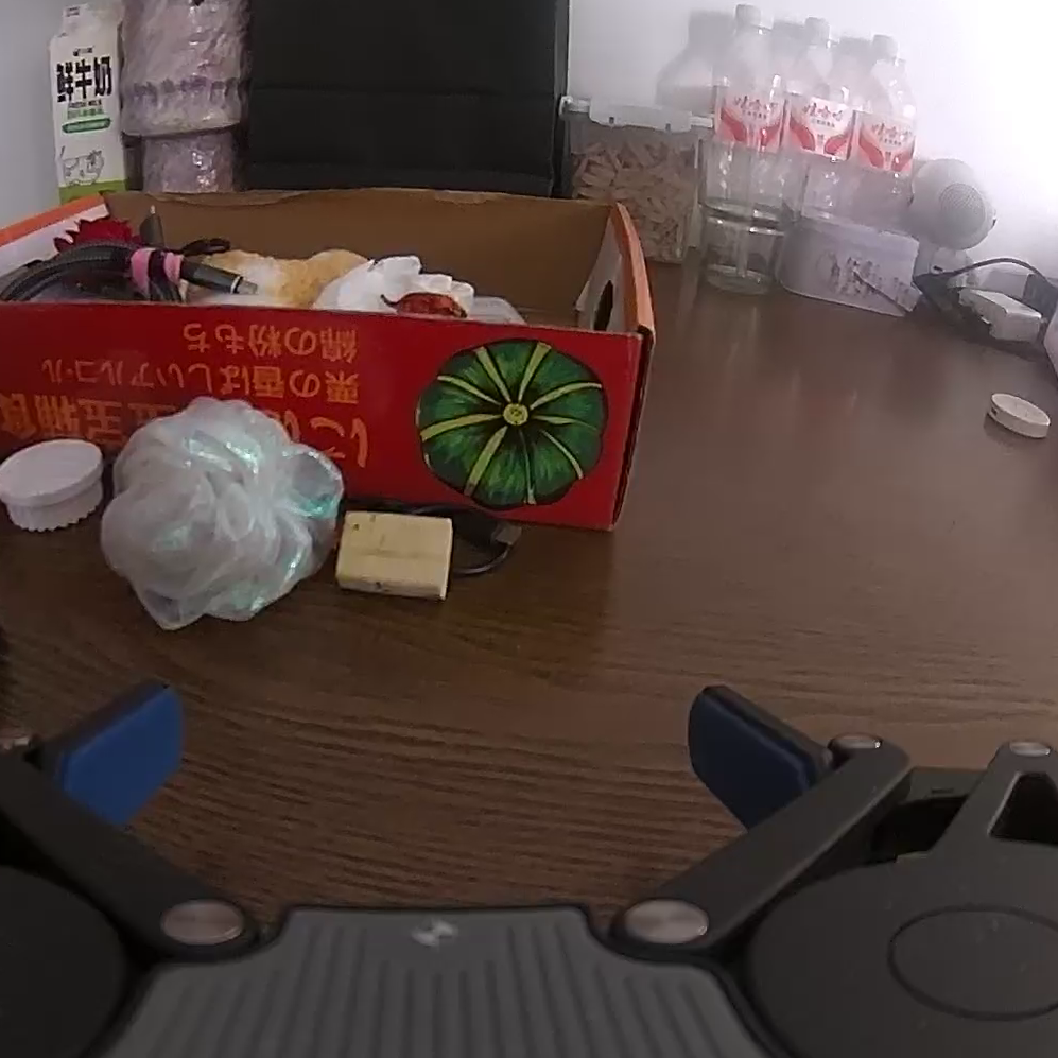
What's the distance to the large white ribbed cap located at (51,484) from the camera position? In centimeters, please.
~25.3 cm
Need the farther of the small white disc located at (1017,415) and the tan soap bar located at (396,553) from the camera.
the small white disc
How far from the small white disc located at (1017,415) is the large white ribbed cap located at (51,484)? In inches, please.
~18.9 in
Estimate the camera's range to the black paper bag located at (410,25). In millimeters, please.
~540 mm
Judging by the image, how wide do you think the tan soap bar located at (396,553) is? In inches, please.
~1.3 in
